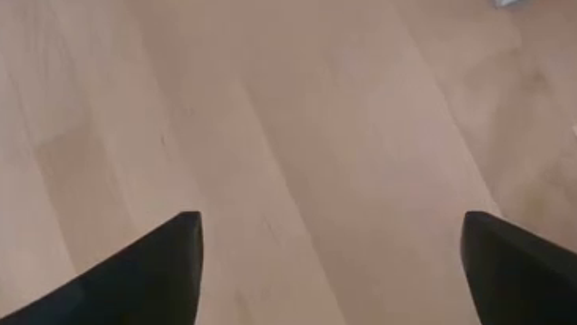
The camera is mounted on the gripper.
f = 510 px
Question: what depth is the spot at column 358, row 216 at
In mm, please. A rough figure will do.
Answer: 270 millimeters

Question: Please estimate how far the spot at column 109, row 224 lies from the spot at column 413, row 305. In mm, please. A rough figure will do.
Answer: 181 millimeters

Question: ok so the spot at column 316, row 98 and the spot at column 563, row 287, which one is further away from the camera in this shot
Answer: The spot at column 316, row 98

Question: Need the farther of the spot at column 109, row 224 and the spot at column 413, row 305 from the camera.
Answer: The spot at column 109, row 224

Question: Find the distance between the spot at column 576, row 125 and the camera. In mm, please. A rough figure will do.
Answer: 248 millimeters

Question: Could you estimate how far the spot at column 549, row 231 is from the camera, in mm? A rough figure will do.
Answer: 246 millimeters

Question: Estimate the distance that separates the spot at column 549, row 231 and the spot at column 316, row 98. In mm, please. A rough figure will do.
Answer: 136 millimeters

